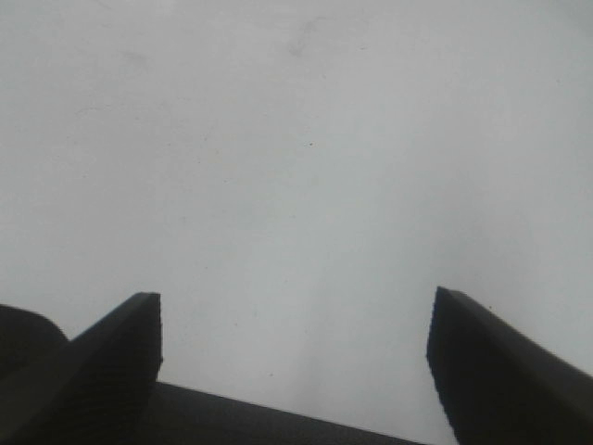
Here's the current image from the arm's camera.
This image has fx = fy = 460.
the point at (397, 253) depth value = 37.6cm
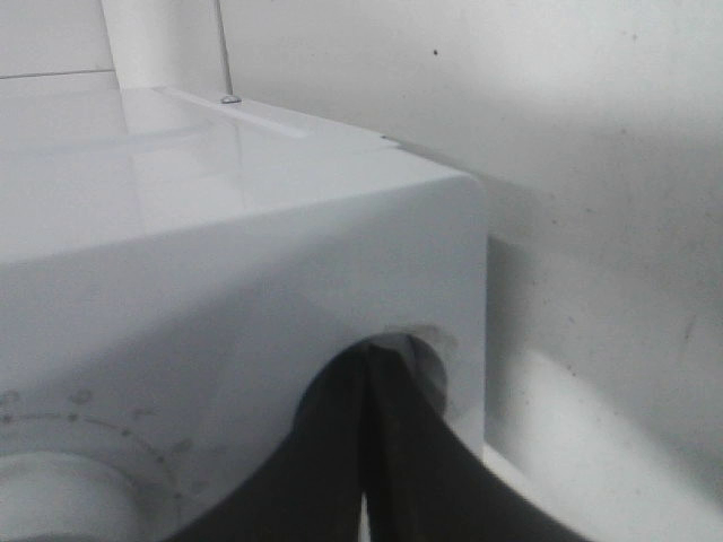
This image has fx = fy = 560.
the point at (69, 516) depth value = 7.6cm
